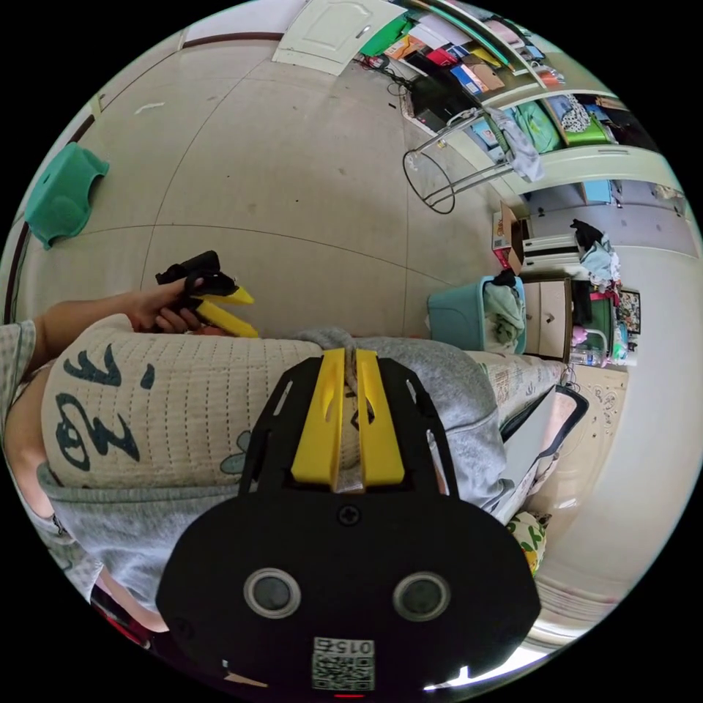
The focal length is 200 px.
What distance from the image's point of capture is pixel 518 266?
1170 mm

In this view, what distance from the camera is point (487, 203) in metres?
1.209
